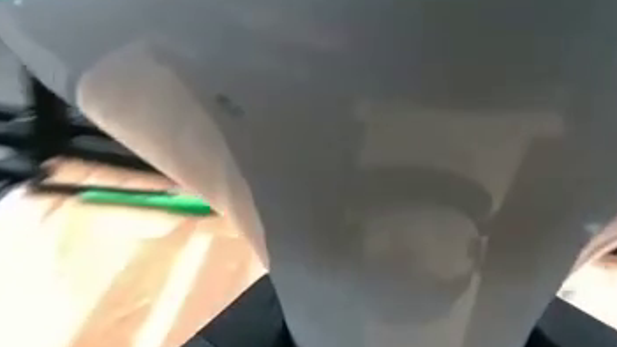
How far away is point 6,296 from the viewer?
39.8cm

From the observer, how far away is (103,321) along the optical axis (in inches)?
15.49

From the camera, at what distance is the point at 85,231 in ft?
1.545

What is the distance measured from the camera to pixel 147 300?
41.8 centimetres

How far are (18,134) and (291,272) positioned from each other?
1.879ft

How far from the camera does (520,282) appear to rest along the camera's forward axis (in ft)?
0.211

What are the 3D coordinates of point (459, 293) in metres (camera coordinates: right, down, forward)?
(0.017, 0.014, 0.064)

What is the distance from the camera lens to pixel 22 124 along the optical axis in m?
0.580

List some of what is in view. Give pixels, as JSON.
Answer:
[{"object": "bulb", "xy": [392, 44]}]

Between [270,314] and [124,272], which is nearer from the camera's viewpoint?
[270,314]

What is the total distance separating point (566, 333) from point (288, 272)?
38 millimetres

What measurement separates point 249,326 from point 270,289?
0.046 feet

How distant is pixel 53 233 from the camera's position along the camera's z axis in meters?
0.465

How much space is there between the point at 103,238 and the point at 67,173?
0.104m

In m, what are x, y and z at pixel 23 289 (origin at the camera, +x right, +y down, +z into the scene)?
(-0.199, 0.082, 0.407)

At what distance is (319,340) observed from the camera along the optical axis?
7.4 cm
